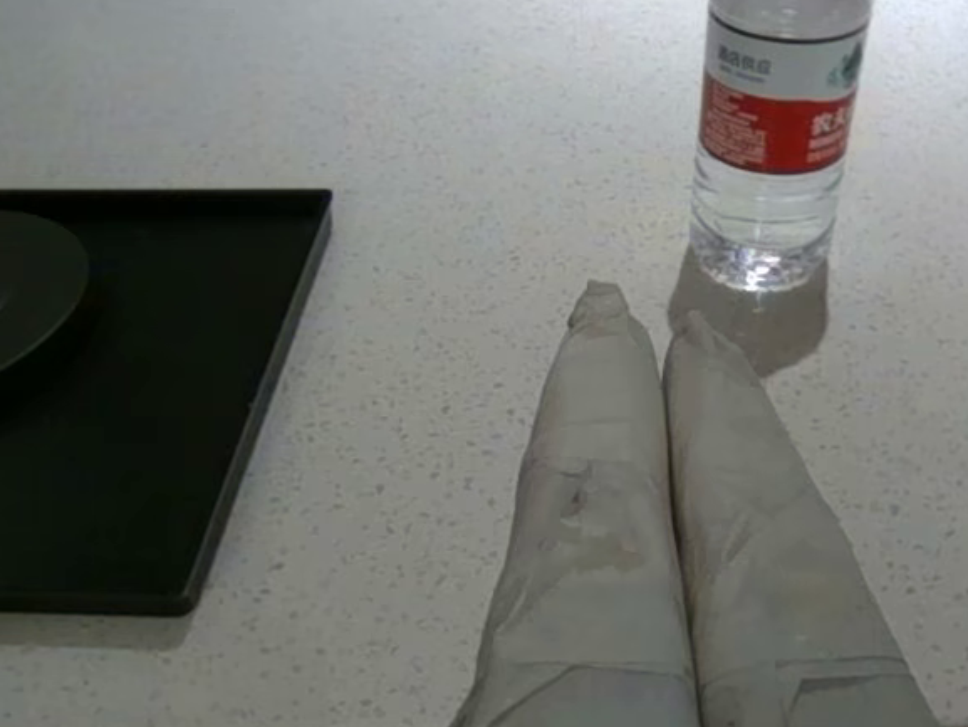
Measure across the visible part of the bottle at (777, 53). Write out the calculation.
Real size ~ 5.8 cm
Edges: (707, 41), (859, 68)
Apparent size = sqrt((859 - 707)**2 + (68 - 41)**2) = 154 px
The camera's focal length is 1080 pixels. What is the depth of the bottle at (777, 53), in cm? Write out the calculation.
Distance from the camera = focal length * real size / apparent size = 1080 * 5.8 / 154 = 40.7 cm
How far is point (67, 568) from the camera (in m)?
0.360
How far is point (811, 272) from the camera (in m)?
0.466
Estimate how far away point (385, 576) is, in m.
0.359
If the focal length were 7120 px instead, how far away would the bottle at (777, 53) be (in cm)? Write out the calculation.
Distance from the camera = focal length * real size / apparent size = 7120 * 5.8 / 154 = 268.2 cm
